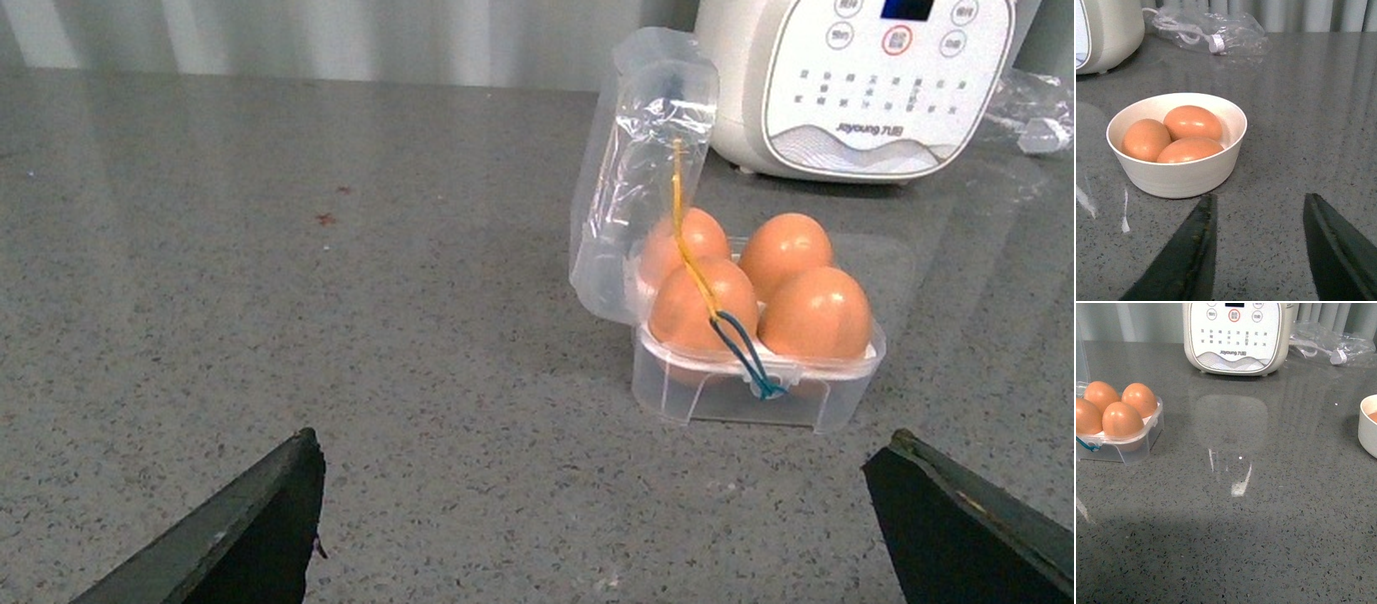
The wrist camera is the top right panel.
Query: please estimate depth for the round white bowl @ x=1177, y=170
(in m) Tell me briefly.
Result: About 0.239 m from the camera.
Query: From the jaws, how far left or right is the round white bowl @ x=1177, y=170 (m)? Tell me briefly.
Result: 0.043 m to the left, approximately.
